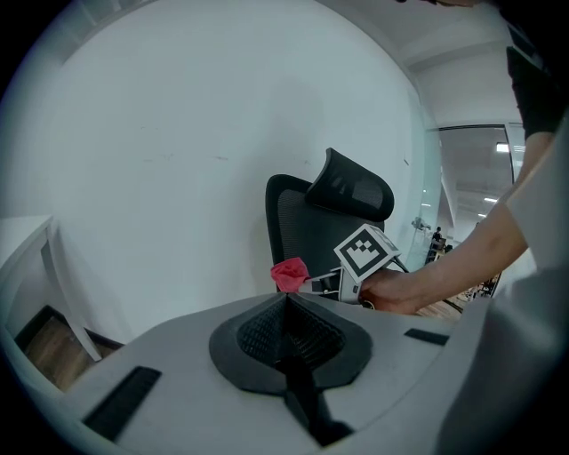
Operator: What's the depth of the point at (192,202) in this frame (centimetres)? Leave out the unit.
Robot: 32.5
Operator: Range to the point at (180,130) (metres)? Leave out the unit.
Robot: 0.272
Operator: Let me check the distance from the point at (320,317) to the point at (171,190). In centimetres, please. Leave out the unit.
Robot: 43.2
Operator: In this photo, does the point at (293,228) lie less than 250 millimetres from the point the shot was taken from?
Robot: No.
